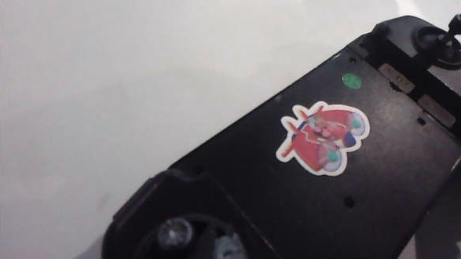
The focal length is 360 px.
Prompt: Does the hand's line of travel pass the red sticker at (324, 136) at a distance of 20 millimetres or less? (Y/N)
Response: N

Prompt: Estimate how much forward motion is left before the fingertips come level with the red sticker at (324, 136). Give it in millimeters. No need to be exact.
Response: 63 millimetres along the approach axis.

Prompt: How far is the controller at (341, 165) from the end of the gripper fingers (millimeters)? No need to be exact.
Response: About 72 millimetres from the controller at (341, 165).

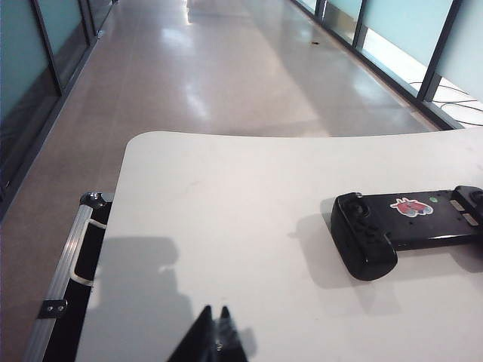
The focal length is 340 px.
Prompt: Estimate how much forward motion is left before the fingertips come level with the remote control at (399, 229). Give it in millimeters. No need to be exact.
Response: 256 millimetres along the approach axis.

